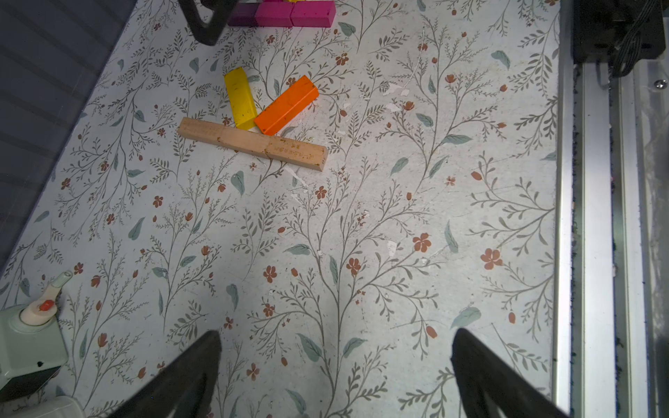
The distance from the camera to point (182, 380) is 7.2 cm.
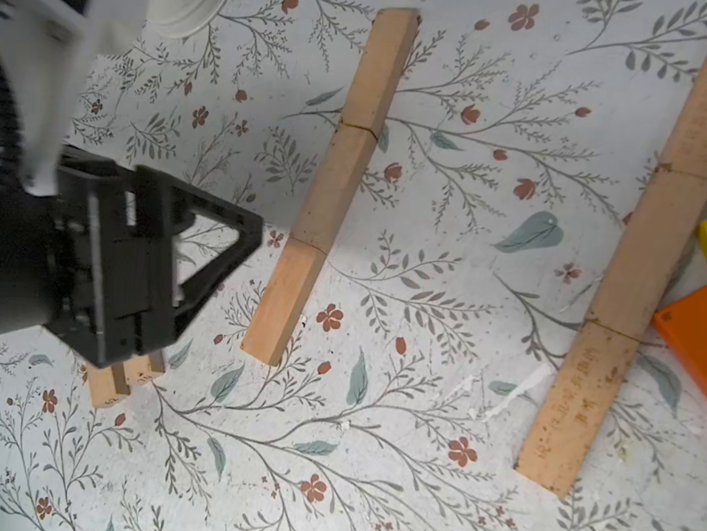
The distance from the camera to point (309, 305) is 31.9 cm.
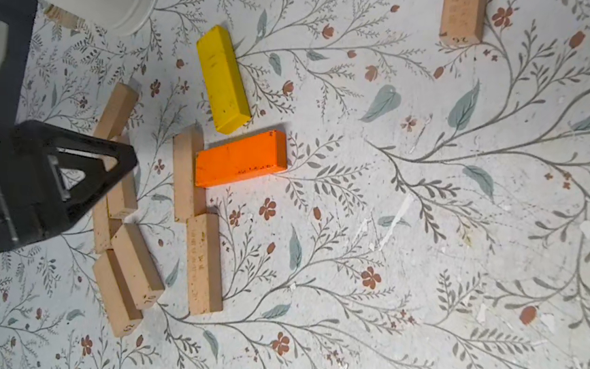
The distance from the camera to point (486, 158) is 27.2 cm.
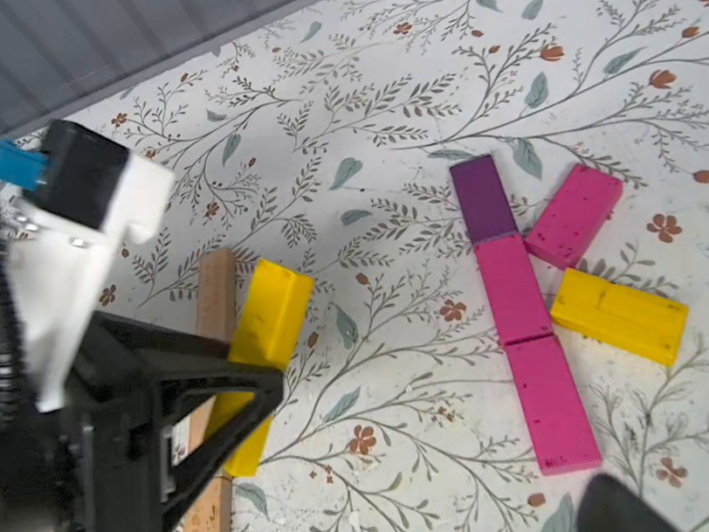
The distance from the camera to point (107, 36) is 57.4 cm.
